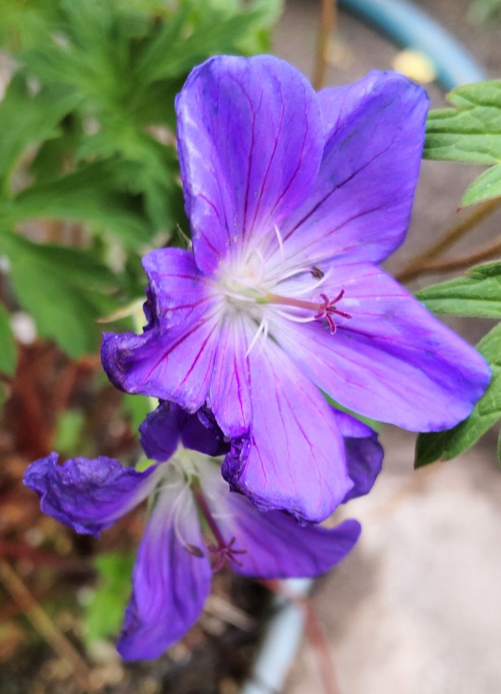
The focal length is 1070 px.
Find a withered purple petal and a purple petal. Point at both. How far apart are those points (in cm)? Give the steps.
Withered purple petal: at (88, 490), depth ≈ 10.9 cm
Purple petal: at (245, 149), depth ≈ 10.7 cm
Gap in the image plane ≈ 3.8 cm
Depth gap = 10.9 − 10.7 = 0.2 cm
Distance = √(gap in the image plane² + depth gap²) = √(3.8² + 0.2²) = 3.8 cm
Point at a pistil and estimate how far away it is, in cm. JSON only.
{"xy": [310, 306], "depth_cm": 11.6}
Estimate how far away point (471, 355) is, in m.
0.108
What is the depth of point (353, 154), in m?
0.112
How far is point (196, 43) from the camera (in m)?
0.139
